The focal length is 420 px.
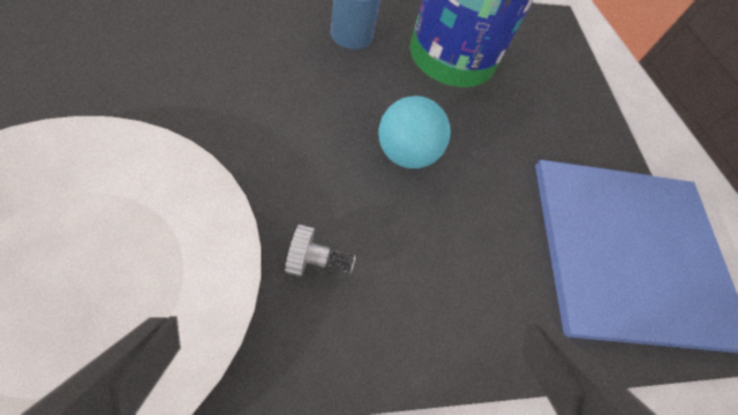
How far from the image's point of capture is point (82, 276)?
19.0cm

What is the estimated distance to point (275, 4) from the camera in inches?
11.88

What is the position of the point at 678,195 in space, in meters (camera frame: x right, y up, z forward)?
(0.194, 0.008, 0.266)

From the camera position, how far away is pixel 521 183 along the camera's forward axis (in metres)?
0.259

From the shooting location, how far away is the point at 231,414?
0.176 m

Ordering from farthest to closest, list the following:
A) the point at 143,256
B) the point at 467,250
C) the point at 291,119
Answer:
1. the point at 291,119
2. the point at 467,250
3. the point at 143,256

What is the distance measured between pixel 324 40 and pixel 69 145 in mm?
166

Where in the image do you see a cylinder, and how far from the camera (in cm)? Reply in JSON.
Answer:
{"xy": [354, 22], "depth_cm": 27.3}

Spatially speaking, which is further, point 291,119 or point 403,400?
point 291,119

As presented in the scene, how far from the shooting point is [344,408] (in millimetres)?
184

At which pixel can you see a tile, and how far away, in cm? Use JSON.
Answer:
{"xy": [635, 259], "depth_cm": 23.8}

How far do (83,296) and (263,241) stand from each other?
8.0 centimetres

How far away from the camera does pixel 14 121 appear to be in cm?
22.5

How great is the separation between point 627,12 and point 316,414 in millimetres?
2379

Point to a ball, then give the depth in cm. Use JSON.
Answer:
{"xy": [414, 131], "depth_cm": 21.9}

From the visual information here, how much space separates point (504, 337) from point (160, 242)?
17.4 cm

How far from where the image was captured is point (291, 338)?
0.195 meters

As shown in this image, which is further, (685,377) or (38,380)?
(685,377)

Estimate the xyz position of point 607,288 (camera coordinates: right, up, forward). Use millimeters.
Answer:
(127, -43, 226)

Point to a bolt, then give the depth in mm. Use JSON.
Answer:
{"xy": [314, 254], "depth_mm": 199}

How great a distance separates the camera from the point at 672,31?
531 mm

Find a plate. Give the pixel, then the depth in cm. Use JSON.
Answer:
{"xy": [119, 255], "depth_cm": 19.6}
